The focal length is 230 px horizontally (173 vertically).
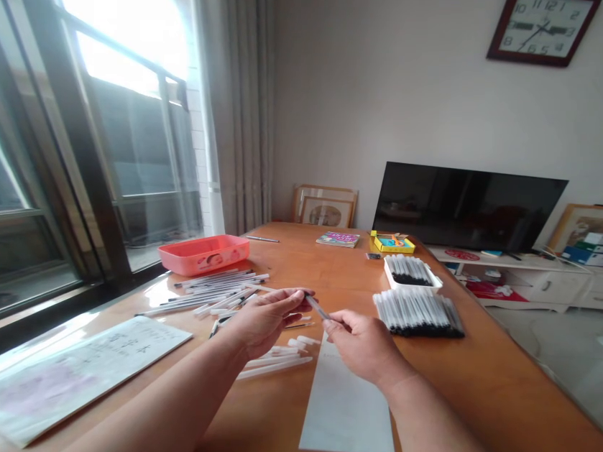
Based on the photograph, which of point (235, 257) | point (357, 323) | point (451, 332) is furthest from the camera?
point (235, 257)

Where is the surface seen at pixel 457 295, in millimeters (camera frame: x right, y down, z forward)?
(418, 250, 535)

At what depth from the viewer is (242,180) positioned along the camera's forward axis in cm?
131.9

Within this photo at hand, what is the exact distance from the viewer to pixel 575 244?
1.584m

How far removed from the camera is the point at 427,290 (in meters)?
0.475

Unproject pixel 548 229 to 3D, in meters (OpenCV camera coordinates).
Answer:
(2.124, 0.025, 1.597)

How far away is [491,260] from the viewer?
1480mm

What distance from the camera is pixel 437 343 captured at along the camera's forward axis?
36.6 centimetres

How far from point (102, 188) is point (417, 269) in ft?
3.471

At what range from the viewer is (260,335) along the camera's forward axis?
295 mm

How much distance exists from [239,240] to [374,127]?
1.913 meters

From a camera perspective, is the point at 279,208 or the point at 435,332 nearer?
the point at 435,332

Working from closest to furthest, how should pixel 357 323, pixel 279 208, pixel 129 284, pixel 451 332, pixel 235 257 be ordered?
pixel 357 323, pixel 451 332, pixel 235 257, pixel 129 284, pixel 279 208

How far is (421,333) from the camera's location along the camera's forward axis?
0.383 meters

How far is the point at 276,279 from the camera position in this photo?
2.087 feet

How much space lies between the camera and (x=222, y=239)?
2.758ft

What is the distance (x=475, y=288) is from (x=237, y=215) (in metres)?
2.042

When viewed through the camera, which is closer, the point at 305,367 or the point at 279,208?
the point at 305,367

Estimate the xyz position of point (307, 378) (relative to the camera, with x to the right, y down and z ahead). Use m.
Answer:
(0.008, 0.288, 0.313)

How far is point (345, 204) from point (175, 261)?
1.393m

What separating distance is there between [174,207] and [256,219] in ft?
1.428

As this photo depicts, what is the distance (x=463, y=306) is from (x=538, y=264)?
6.027 ft

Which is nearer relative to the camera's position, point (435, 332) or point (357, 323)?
point (357, 323)
